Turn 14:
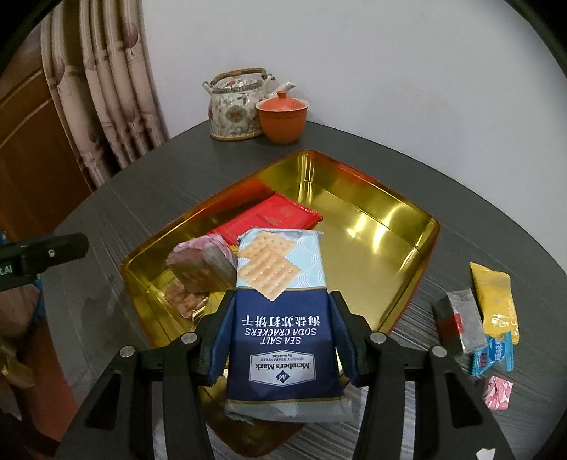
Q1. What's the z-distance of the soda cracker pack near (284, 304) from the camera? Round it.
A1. Its depth is about 11 centimeters.

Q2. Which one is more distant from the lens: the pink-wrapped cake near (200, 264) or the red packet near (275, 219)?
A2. The red packet is the farther one.

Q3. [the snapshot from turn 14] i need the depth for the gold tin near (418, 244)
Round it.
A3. The camera is 19 centimeters from the gold tin near (418, 244).

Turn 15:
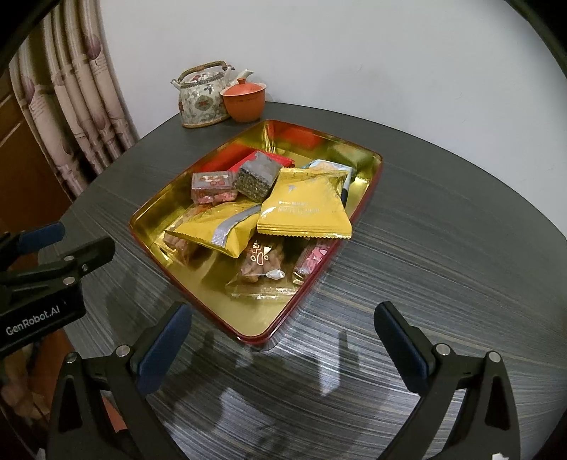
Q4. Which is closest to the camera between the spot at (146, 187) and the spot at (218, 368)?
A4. The spot at (218, 368) is closest.

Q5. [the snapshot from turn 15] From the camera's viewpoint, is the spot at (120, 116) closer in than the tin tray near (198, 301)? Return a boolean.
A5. False

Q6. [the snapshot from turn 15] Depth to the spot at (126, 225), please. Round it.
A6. Around 24 centimeters.

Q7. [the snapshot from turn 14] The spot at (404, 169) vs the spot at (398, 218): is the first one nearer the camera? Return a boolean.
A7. False

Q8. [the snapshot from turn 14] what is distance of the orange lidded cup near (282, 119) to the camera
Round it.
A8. It's about 30 centimeters away.

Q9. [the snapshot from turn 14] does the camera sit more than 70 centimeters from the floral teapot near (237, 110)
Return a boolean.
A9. False

